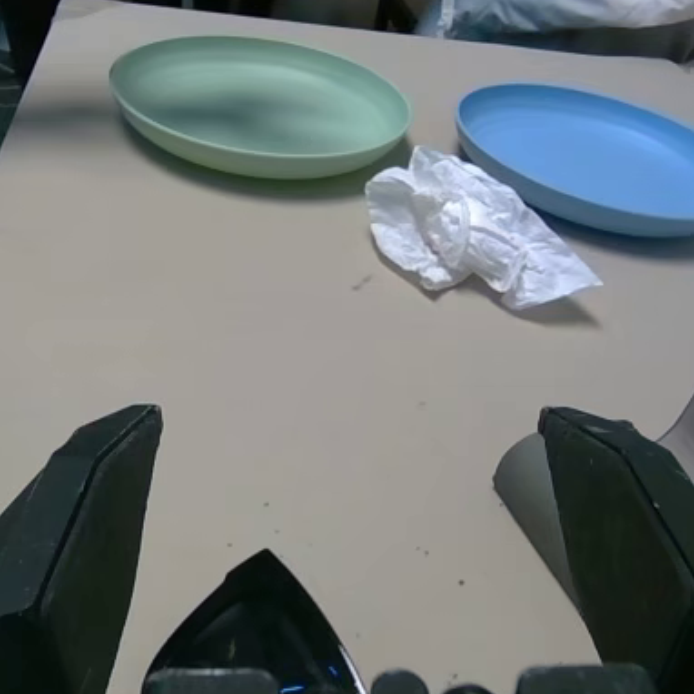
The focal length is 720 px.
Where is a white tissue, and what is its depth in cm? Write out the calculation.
Location: (447, 222)
Edges: (394, 168), (531, 305)
Span in pixels = sqrt((531 - 394)^2 + (305 - 168)^2) = 194 px
Physical span: about 9.5 cm
Depth = focal length * physical span / span in pixels = 720 * 9.5 / 194 = 35.3 cm
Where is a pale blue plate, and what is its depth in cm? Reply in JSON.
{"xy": [596, 160], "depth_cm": 48.4}
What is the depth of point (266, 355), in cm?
29.3
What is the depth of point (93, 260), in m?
0.32
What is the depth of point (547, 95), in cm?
53.0
